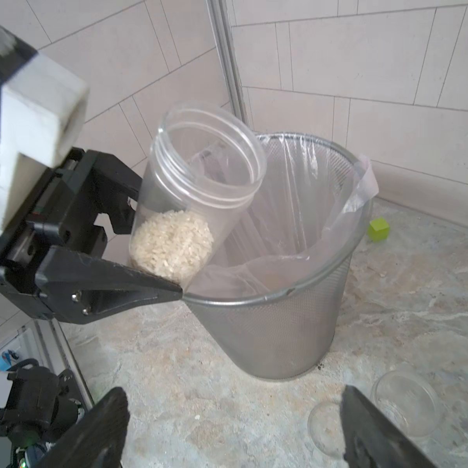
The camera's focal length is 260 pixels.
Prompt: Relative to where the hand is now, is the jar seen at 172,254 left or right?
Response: left

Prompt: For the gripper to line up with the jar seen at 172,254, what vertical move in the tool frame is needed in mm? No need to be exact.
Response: up by 7 mm

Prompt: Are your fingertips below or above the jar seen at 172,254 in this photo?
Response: below

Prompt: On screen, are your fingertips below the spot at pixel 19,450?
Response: no

